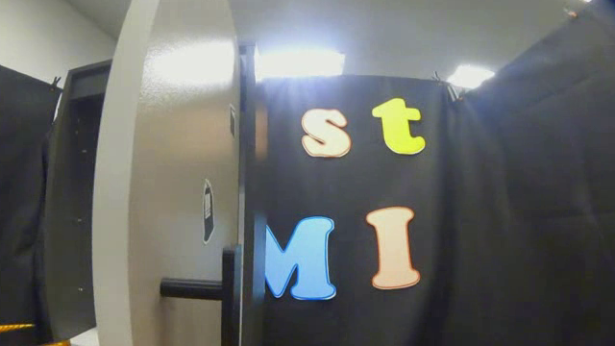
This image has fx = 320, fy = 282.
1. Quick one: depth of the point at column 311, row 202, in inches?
37.9 inches.
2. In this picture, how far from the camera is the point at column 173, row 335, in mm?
113 millimetres.
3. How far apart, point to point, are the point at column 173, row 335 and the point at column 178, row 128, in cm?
11.6 centimetres.
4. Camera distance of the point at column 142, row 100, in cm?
9.8 centimetres.
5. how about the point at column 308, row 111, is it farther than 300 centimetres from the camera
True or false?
False.
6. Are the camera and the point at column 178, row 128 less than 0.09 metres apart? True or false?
False.
